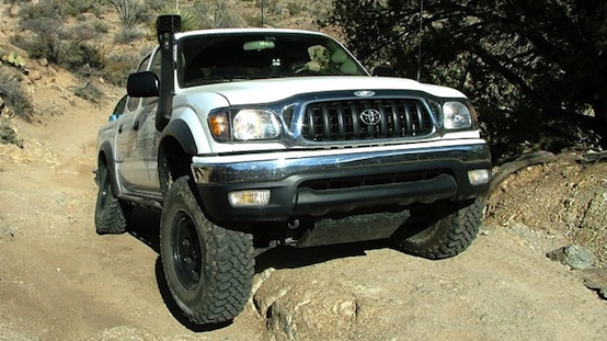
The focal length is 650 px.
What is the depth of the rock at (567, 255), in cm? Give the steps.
Endpoints: (554, 249), (592, 266)
Actual size ≈ 33.8 cm
Size in the image = √((592 - 554)² + (266 - 249)²) = 42 px
Depth = focal length × actual size / size in the image = 650 × 33.8 / 42 = 523.1 cm
